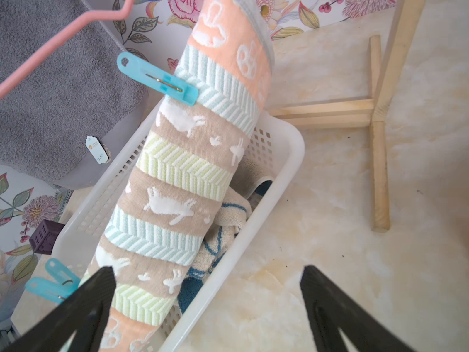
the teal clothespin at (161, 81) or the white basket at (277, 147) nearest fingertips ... The teal clothespin.
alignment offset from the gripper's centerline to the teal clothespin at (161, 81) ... 0.034 m left; 0.077 m up.
